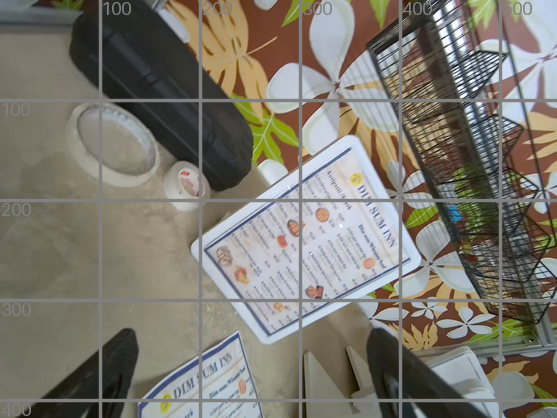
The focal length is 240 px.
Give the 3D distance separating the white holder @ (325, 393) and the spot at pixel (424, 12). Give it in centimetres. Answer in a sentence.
The 3D distance between the white holder @ (325, 393) and the spot at pixel (424, 12) comes to 58.2 cm.
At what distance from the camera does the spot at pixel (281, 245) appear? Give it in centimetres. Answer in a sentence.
The distance from the camera to the spot at pixel (281, 245) comes out to 27.8 cm.
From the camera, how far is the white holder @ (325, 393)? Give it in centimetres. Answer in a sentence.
The distance between the lens and the white holder @ (325, 393) is 39.7 cm.
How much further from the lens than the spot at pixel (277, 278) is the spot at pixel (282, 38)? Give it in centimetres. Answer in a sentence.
The distance from the camera to the spot at pixel (282, 38) exceeds that to the spot at pixel (277, 278) by 15.0 cm.
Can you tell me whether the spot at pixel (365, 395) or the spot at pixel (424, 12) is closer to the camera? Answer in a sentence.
Between the spot at pixel (365, 395) and the spot at pixel (424, 12), the one closer to the camera is the spot at pixel (424, 12).
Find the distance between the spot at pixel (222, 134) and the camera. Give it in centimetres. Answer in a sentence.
The distance from the camera to the spot at pixel (222, 134) is 32.2 cm.
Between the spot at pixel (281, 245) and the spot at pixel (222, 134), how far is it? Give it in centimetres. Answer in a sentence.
The straight-line distance between the spot at pixel (222, 134) and the spot at pixel (281, 245) is 16.5 cm.
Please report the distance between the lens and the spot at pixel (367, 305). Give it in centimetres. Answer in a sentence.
Measured from the camera, the spot at pixel (367, 305) is 79.8 cm away.
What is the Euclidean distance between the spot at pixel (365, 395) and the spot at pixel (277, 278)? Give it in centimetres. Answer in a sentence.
The distance of the spot at pixel (365, 395) from the spot at pixel (277, 278) is about 32.9 cm.
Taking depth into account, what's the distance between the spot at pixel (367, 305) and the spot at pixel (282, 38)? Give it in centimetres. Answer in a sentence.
As the crow flies, the spot at pixel (367, 305) to the spot at pixel (282, 38) is 74.1 cm.
